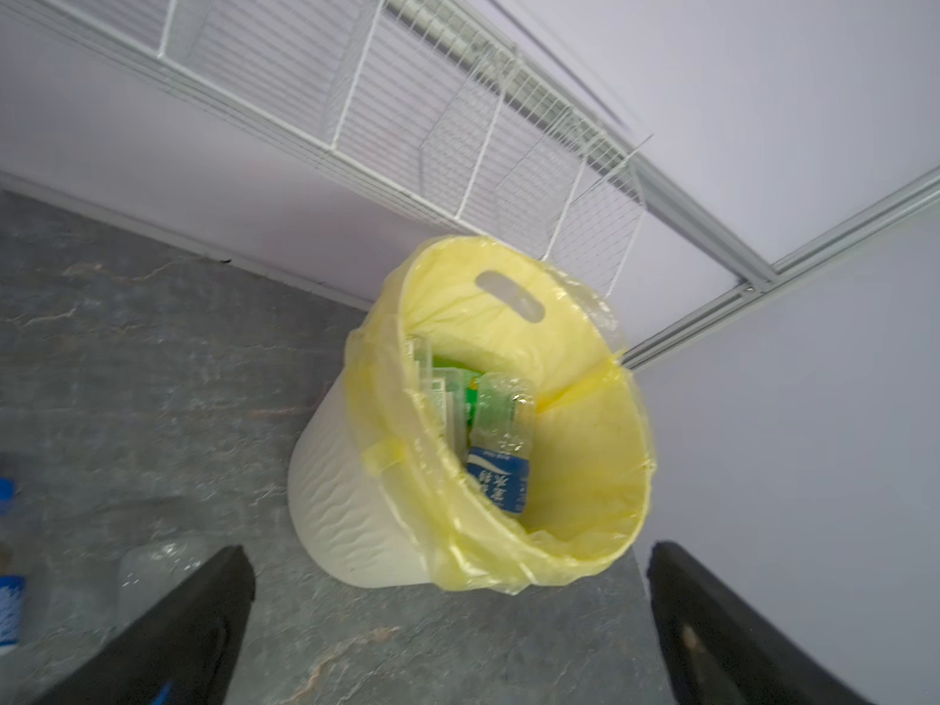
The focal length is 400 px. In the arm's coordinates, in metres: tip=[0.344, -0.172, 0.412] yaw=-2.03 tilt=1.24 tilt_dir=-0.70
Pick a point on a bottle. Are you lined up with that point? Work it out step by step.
Bottle: at (503, 415)
Going straight down, the gripper lands at: (172, 672)
Gap right in the image ≈ 0.191 m
Gap up in the image ≈ 0.182 m
Image right, in the arm's axes = (cos(yaw), sin(yaw)) = (cos(-2.03), sin(-2.03)) = (-0.443, -0.896)
Image up, in the arm's axes = (-sin(yaw), cos(yaw)) = (0.896, -0.443)
Move = gap right × image right + gap up × image up = 0.191 × (-0.443, -0.896) + 0.182 × (0.896, -0.443) = (0.078, -0.252) m
New position = tip + move = (0.344, -0.172) + (0.078, -0.252) = (0.422, -0.424) m
Distance to move = √(0.078² + (-0.252)²) = 0.264 m
Lined up (within 0.02 m)? 0.264 ≥ 0.02, so no
